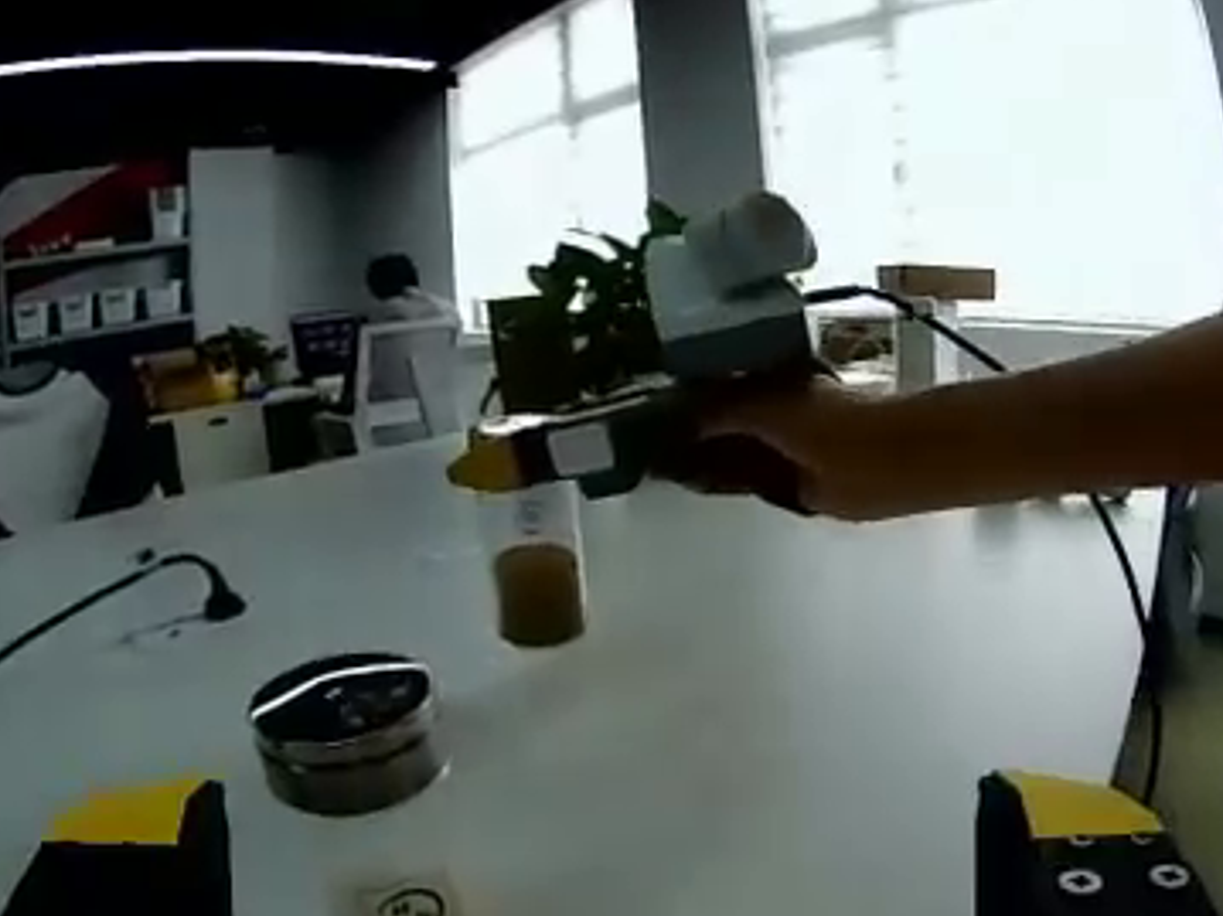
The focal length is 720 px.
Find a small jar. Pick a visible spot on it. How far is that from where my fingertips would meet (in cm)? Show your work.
Where the fingertips would meet: at (594, 748), depth ≈ 12.4 cm
Small jar: at (536, 546), depth ≈ 36.8 cm
Ahead = object depth − fingertip depth = 36.8 − 12.4 = 24.4 cm
Right of the fingertips ≈ -3.5 cm
Down from the fingertips ≈ -1.2 cm
Straight-line distance = √(ahead² + right² + down²) = √(24.4² + (-3.5)² + (-1.2)²) = 24.7 cm
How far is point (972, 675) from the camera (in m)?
0.371
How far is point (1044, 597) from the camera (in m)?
0.456
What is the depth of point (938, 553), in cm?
57.2
